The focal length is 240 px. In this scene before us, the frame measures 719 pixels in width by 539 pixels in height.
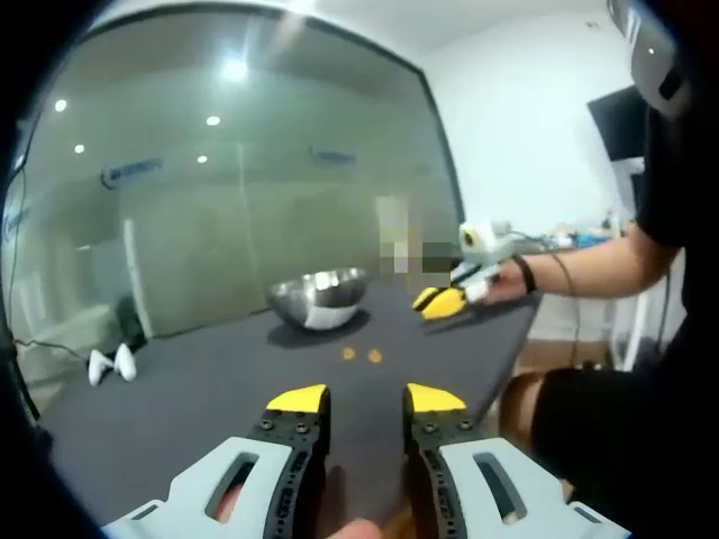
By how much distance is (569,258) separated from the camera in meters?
0.296

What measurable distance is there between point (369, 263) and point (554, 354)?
132.3 centimetres

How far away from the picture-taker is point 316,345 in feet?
1.183

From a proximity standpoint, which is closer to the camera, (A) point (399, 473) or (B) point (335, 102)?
(A) point (399, 473)

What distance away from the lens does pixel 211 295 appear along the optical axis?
636 millimetres

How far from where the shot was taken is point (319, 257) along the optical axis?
89.6 cm

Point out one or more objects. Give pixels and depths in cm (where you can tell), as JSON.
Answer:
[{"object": "glass wall", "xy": [225, 168]}, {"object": "steel bowl", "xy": [320, 298], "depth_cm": 36.0}, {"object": "dark table", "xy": [225, 382], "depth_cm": 26.0}]

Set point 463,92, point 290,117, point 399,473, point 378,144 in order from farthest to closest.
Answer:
point 463,92
point 378,144
point 290,117
point 399,473

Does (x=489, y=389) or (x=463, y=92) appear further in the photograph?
(x=463, y=92)

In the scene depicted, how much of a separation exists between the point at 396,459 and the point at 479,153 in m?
1.642

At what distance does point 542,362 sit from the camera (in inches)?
43.16

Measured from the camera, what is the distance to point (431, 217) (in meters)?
1.339

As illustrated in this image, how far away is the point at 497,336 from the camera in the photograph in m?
0.273

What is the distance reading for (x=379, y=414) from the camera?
7.19 inches

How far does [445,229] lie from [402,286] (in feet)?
3.000

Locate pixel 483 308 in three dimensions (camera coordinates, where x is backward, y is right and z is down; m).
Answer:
(-0.377, 0.204, 0.061)

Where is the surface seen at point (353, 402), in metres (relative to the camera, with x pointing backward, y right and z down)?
(-0.207, -0.013, 0.125)

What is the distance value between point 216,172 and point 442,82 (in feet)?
5.450
